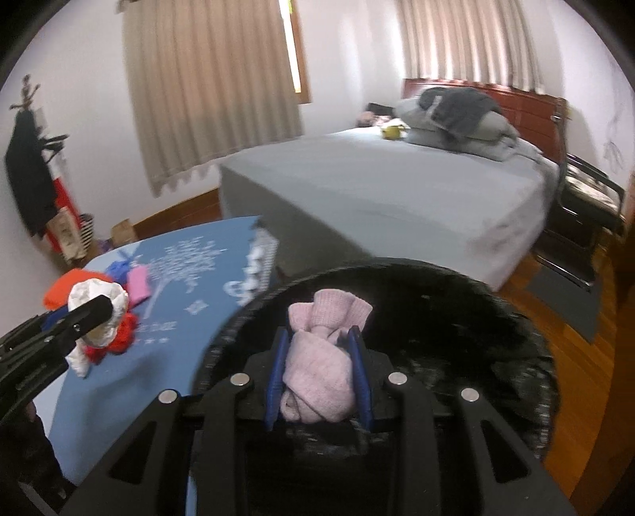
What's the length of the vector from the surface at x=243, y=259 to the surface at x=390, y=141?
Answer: ~1.43 meters
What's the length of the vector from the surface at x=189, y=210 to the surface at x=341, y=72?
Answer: ~2.29 meters
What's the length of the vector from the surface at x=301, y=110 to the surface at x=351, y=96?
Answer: ~0.72 meters
